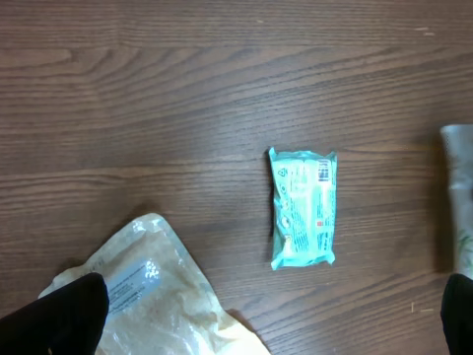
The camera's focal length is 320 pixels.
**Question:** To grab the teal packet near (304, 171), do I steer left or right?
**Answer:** Right.

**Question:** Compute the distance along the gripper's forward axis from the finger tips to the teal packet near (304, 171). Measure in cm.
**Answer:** 24.5 cm.

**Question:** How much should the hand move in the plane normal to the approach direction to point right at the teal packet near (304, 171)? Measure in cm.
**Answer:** Right: 3.7 cm / down: 7.4 cm.

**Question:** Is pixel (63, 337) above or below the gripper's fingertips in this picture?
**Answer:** Below.

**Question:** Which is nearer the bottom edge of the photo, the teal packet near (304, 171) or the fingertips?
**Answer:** The fingertips.

